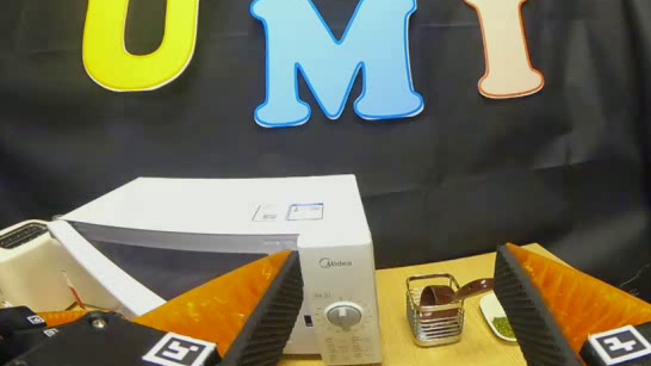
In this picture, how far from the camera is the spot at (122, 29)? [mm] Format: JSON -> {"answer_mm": 672}
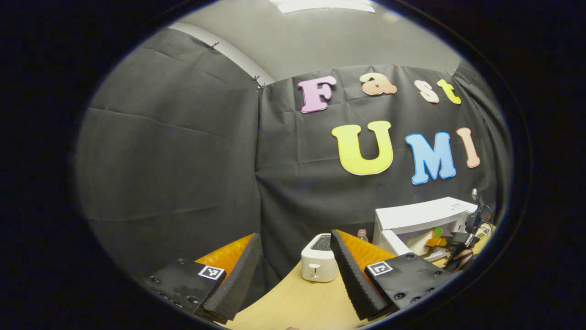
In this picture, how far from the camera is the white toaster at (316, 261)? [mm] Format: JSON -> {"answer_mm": 390}
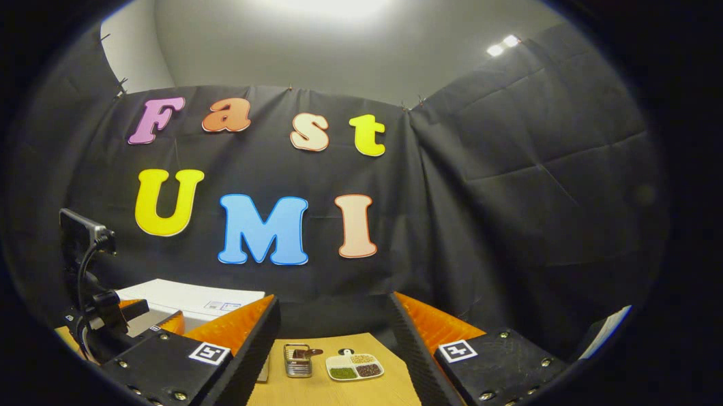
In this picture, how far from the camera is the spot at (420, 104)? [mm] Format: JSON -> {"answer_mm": 1139}
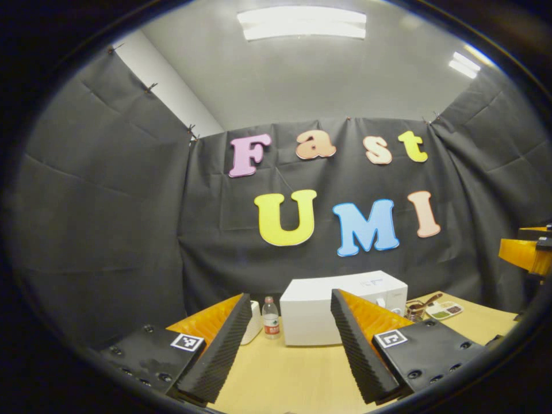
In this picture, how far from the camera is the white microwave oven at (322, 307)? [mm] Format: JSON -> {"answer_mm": 494}
